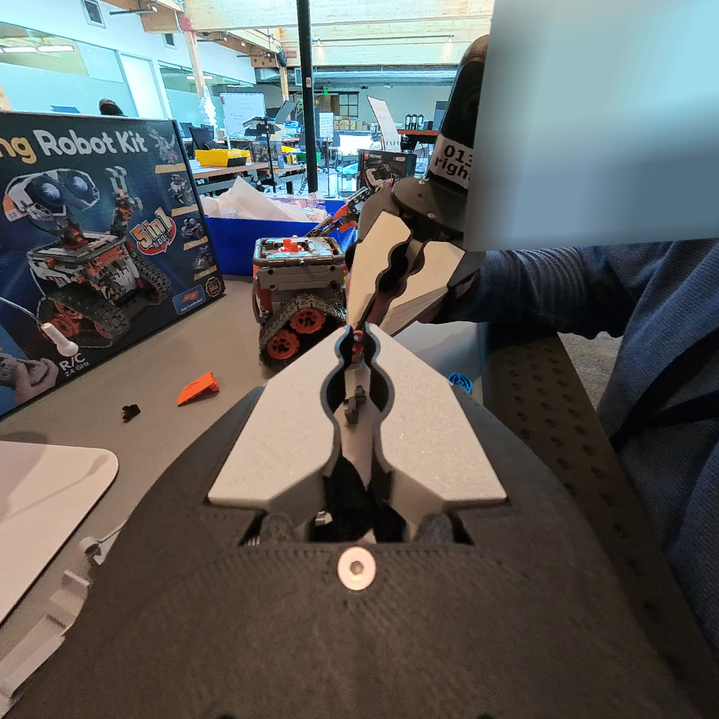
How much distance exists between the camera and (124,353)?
36.3 cm

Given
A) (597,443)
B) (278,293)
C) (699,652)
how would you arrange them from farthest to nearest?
(278,293), (597,443), (699,652)

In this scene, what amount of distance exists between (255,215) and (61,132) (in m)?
0.250

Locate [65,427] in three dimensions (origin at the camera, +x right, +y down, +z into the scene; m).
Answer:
(-0.266, 0.061, 0.273)

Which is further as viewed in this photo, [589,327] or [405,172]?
[405,172]

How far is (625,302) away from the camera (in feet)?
1.055

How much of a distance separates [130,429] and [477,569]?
1.049 ft

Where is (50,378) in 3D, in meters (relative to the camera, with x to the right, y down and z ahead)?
(-0.311, 0.019, 0.304)

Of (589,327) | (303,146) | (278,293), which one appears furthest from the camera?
(303,146)

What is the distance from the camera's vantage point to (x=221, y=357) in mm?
363

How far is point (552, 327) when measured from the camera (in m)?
0.370

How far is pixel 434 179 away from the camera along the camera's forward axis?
9.29 inches

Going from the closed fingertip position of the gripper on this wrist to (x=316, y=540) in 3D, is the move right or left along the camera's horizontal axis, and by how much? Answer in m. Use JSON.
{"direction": "left", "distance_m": 0.029}

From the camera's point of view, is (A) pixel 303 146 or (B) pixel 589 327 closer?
(B) pixel 589 327

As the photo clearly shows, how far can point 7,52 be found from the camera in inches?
161.00

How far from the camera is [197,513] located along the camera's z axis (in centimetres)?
6.1

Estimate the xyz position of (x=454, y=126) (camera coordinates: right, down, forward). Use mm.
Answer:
(61, -150, 195)

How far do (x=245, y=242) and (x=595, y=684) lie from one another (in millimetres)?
590

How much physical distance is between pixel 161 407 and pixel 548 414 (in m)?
0.366

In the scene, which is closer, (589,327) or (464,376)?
(464,376)

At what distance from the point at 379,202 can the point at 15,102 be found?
708.8 centimetres

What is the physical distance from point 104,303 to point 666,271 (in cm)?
54.8

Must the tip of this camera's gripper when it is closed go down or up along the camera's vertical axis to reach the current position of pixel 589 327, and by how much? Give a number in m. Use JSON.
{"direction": "up", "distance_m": 0.023}

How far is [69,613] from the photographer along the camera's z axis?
0.527ft

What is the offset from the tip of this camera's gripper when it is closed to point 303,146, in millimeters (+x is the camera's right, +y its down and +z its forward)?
(-830, -3146, 4320)

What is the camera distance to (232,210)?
500mm

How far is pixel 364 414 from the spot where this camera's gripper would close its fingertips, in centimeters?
16.1
